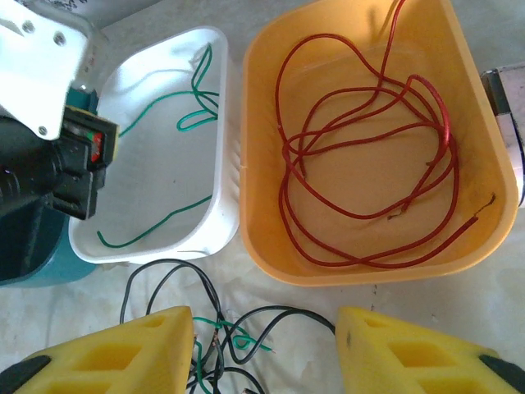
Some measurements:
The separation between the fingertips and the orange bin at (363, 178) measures 20.1 cm.
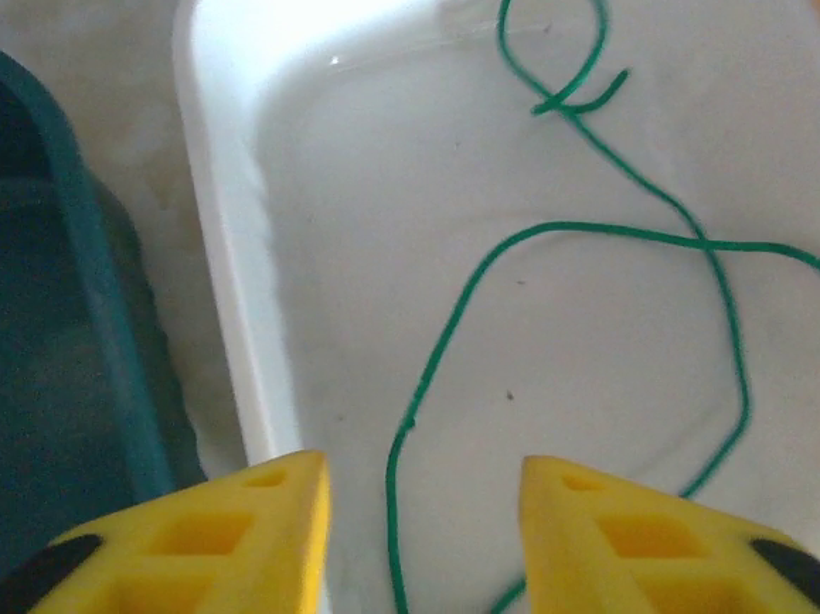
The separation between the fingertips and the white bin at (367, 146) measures 13.1 cm.
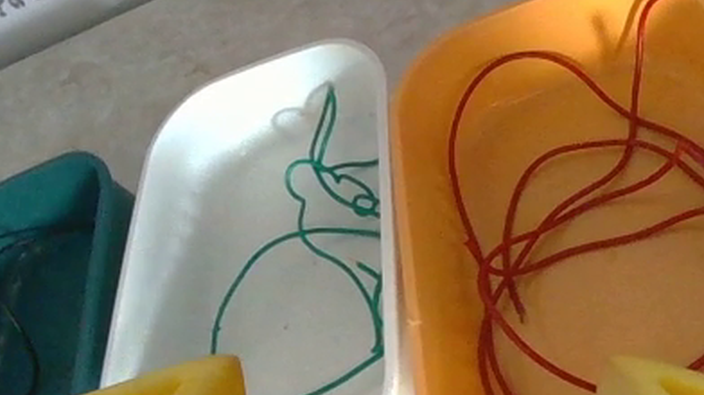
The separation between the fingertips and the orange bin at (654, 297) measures 25.5 cm.
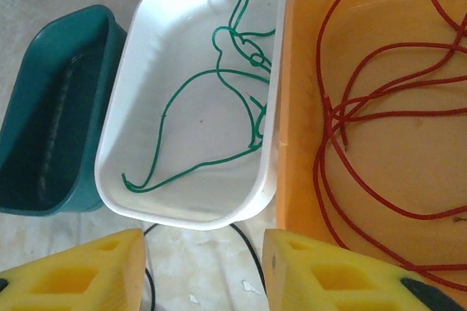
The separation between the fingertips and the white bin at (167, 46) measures 30.8 cm.
